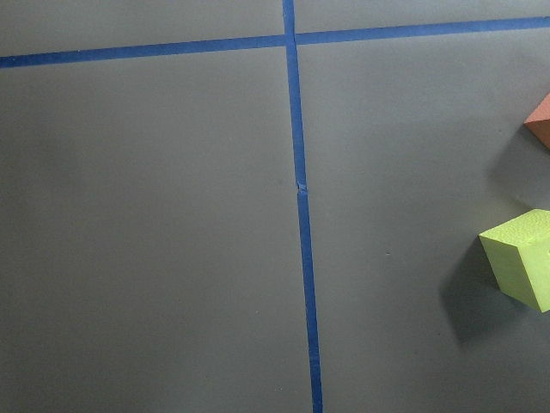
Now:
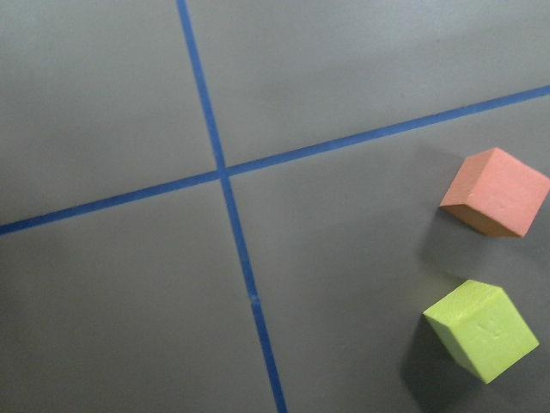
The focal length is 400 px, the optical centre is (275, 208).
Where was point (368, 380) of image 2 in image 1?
[405, 294]
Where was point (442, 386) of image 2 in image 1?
[480, 313]
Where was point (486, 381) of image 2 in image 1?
[542, 310]
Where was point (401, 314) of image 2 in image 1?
[455, 232]
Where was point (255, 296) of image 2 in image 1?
[303, 185]
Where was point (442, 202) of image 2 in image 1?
[528, 119]
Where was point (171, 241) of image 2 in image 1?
[220, 107]
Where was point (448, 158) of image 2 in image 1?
[545, 71]
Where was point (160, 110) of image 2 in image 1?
out of view
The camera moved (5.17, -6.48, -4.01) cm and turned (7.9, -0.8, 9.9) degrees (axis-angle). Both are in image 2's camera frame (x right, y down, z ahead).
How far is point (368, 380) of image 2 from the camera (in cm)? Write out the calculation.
Same point in image 1: (405, 294)
Lens distortion: small
With the camera's turn undone = (405, 294) rotated by (-7.9, 0.8, -9.9) degrees = (434, 329)
Parallax in x = 434 - 368 = 66 px
Pixels from centre = 434 - 275 = 159 px
Depth = (focal length * move right - pixels from centre * move ahead) / parallax = (400 * 5.17 - 159 * (-4.01)) / 66 = (2068 - (-637.59)) / 66 = 2705.59 / 66 = 41.0 cm
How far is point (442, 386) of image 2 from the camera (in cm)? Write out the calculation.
Same point in image 1: (480, 313)
Lens distortion: small
With the camera's turn undone = (480, 313) rotated by (-7.9, 0.8, -9.9) degrees = (516, 335)
Parallax in x = 516 - 442 = 74 px
Pixels from centre = 516 - 275 = 241 px
Depth = (focal length * move right - pixels from centre * move ahead) / parallax = (400 * 5.17 - 241 * (-4.01)) / 74 = (2068 - (-966.41)) / 74 = 3034.41 / 74 = 41.0 cm
